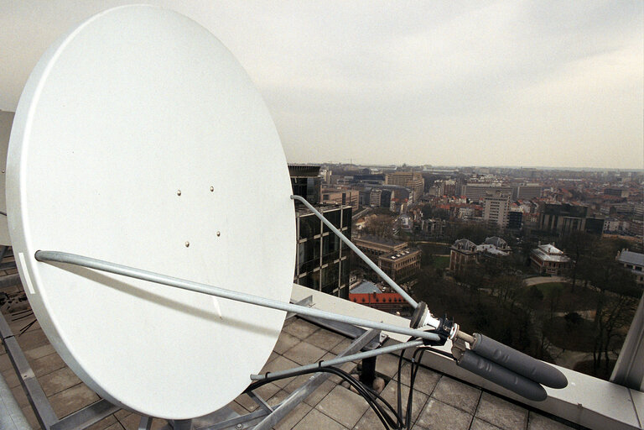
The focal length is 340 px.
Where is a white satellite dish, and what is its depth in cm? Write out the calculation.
Position in the image: (154, 207)
Endpoints: (117, 9), (184, 416)
Apparent size = sqrt((184 - 117)^2 + (416 - 9)^2) = 412 px
True size: about 197.7 cm
Distance = focal length * true size / apparent size = 340 * 197.7 / 412 = 163.2 cm
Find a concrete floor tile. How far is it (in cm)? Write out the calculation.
Position in the image: (457, 394)
Endpoints: (436, 385), (478, 402)
Apparent size = sqrt((478 - 436)^2 + (402 - 385)^2) = 45 px
True size: about 35.4 cm
Distance = focal length * true size / apparent size = 340 * 35.4 / 45 = 267.5 cm
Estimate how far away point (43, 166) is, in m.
1.270
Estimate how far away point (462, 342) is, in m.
1.709
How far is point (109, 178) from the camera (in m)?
1.486
